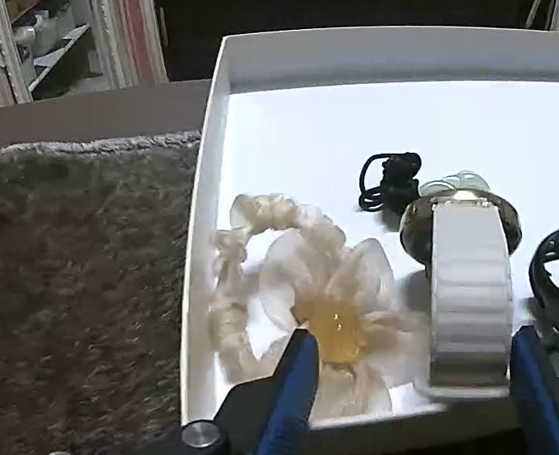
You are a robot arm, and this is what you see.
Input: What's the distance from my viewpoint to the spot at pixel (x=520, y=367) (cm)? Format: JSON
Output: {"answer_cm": 9.6}
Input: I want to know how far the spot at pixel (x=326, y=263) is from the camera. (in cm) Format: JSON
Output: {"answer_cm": 16.1}
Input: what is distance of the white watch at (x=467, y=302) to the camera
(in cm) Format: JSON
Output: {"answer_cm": 11.3}
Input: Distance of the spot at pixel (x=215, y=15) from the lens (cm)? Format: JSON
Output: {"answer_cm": 160.2}
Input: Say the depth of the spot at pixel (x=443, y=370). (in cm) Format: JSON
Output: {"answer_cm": 11.4}
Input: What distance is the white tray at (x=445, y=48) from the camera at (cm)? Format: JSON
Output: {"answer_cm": 28.5}
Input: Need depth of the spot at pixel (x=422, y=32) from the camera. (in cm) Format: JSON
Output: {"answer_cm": 28.0}
